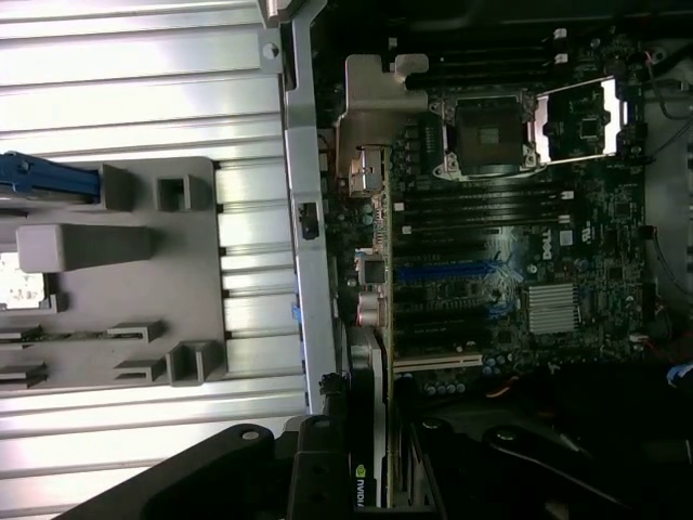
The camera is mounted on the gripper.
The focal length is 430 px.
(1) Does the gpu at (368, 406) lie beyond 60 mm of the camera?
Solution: Yep
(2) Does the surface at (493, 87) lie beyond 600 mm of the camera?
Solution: Nope
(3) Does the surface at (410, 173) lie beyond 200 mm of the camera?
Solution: Yep
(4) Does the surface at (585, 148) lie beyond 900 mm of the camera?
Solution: Nope
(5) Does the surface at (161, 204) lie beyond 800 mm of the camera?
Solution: Nope
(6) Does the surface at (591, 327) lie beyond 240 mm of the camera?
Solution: Yep
